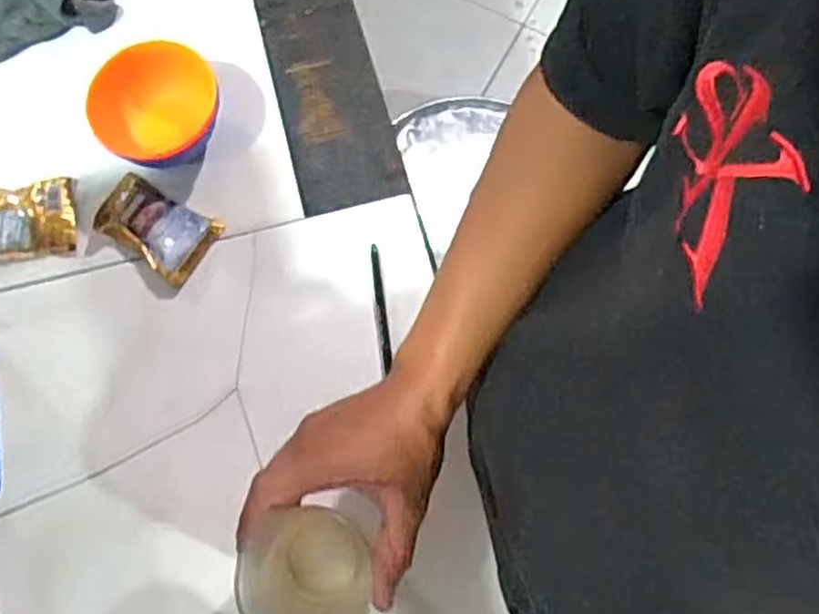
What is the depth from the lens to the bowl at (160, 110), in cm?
63.9
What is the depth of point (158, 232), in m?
0.625
